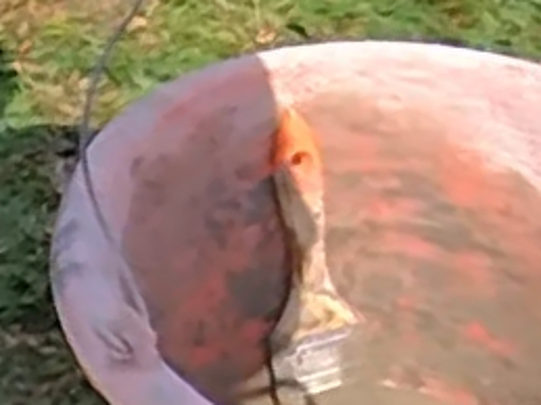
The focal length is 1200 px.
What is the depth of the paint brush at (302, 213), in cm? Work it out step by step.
Edges: (307, 122), (305, 394)
Physical size parallel to the image plane ≈ 13.1 cm
Apparent size = √((307 − 305)² + (394 − 122)²) = 272 px
Distance from the camera = focal length × physical size ÷ apparent size = 1200 × 13.1 ÷ 272 = 57.8 cm
